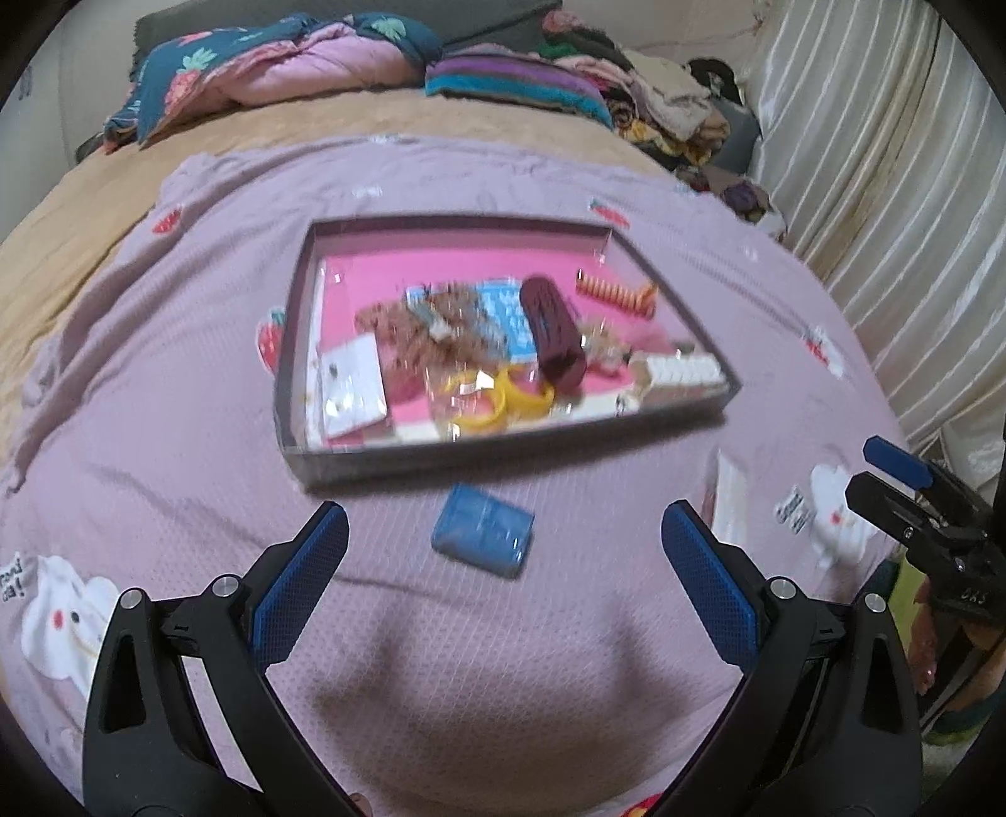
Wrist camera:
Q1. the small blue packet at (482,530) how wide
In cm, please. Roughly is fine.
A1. Close to 5 centimeters.

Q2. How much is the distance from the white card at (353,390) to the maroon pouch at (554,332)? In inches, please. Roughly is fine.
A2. The distance is about 5 inches.

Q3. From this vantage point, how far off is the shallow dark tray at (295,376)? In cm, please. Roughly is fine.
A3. About 20 centimeters from the camera.

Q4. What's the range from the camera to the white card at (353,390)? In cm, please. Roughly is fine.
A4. The camera is 21 centimeters from the white card at (353,390).

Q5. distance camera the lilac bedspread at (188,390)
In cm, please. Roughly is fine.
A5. About 20 centimeters.

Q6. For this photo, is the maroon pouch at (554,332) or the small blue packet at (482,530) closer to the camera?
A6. Closer: the small blue packet

